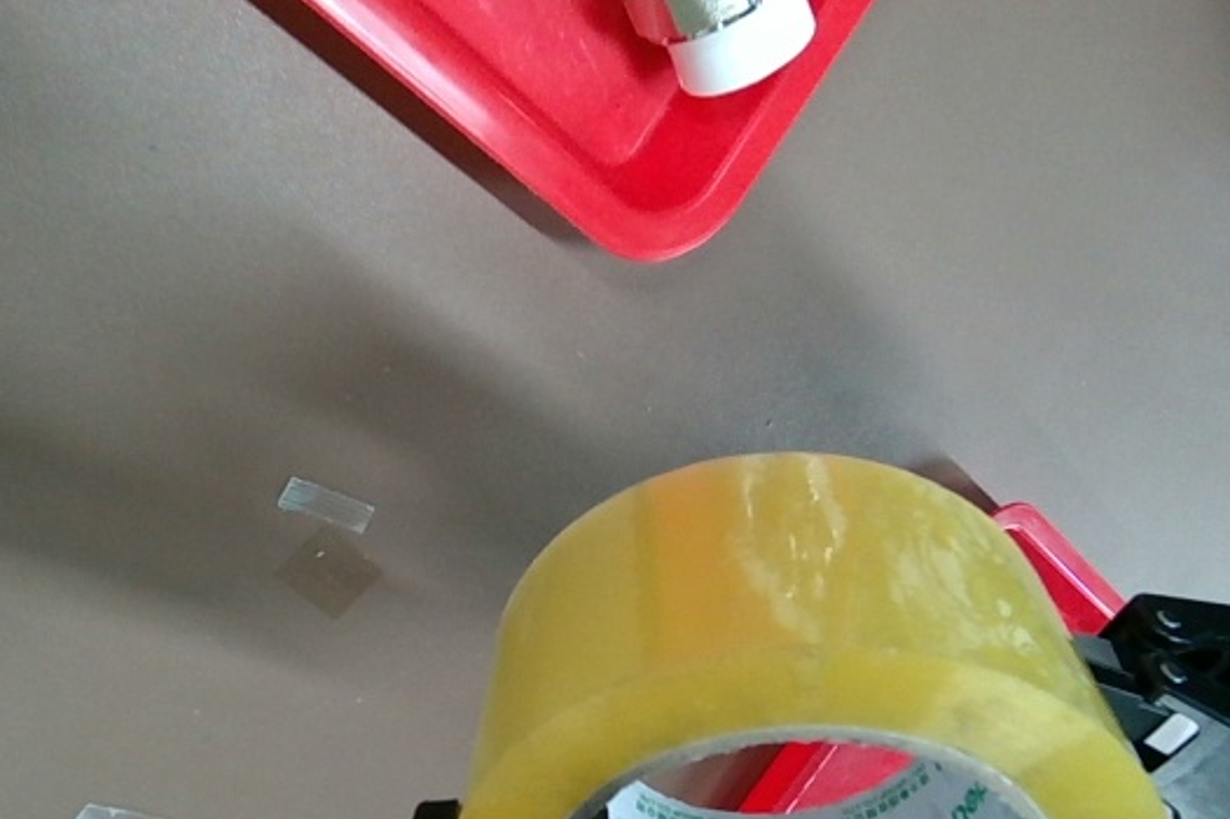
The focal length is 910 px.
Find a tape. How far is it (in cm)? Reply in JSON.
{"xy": [756, 600], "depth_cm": 11.6}
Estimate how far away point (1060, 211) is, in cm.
41.7
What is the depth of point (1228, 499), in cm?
66.1
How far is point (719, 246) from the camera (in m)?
0.33
